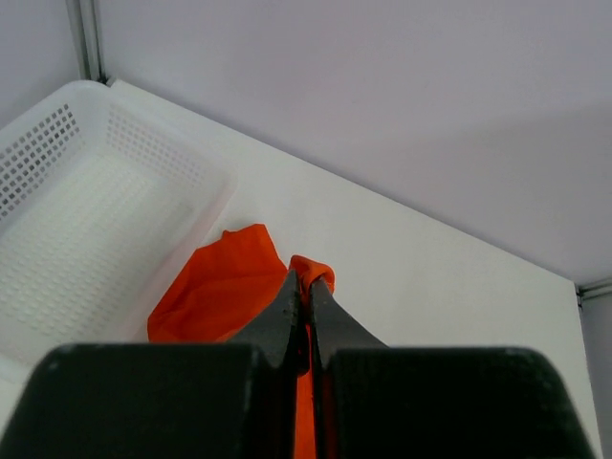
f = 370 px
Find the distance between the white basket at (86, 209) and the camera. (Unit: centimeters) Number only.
56.9
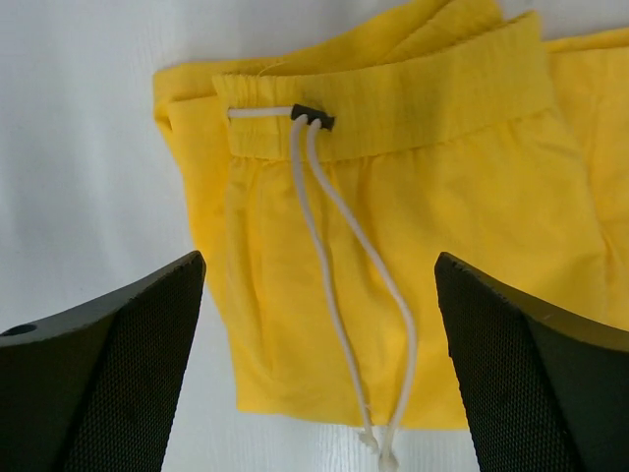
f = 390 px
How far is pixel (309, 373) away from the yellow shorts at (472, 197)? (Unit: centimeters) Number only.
16.4
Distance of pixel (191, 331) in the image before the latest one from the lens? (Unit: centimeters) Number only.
48.4
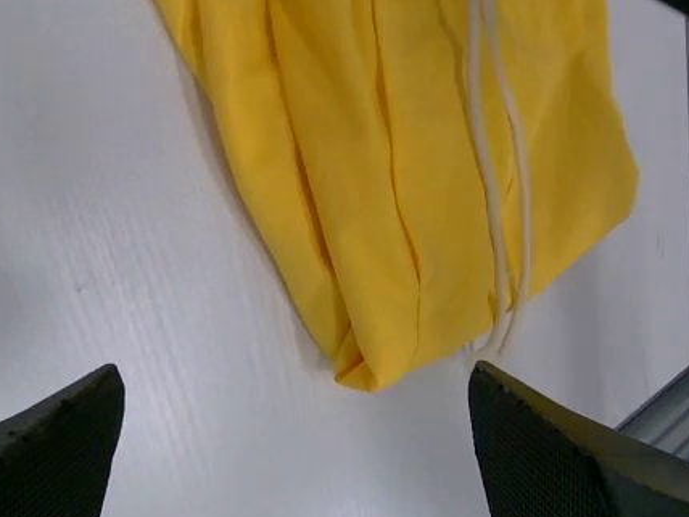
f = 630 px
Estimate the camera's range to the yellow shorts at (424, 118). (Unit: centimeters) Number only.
28.1
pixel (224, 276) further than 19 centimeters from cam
yes
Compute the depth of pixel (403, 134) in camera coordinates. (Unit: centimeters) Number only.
27.2
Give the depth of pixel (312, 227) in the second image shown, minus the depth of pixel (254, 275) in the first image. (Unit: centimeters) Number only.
-32.5
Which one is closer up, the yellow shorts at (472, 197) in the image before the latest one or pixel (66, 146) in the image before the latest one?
yellow shorts at (472, 197) in the image before the latest one
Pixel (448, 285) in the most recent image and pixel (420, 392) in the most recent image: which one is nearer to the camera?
pixel (448, 285) in the most recent image
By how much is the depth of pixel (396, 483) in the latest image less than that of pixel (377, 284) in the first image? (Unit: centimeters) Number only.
33.7
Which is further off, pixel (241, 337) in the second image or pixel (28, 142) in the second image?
pixel (28, 142) in the second image
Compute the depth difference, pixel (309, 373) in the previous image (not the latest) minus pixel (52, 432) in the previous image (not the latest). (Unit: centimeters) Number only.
20.4
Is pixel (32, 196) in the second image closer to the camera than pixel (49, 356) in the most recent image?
no
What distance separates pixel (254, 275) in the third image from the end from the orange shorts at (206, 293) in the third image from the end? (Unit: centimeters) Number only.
7.6
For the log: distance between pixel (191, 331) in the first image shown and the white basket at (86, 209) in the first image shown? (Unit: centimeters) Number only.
25.7
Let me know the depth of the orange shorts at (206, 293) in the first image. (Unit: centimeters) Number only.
52.5
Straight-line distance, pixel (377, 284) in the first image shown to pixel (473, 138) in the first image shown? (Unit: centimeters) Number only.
29.9
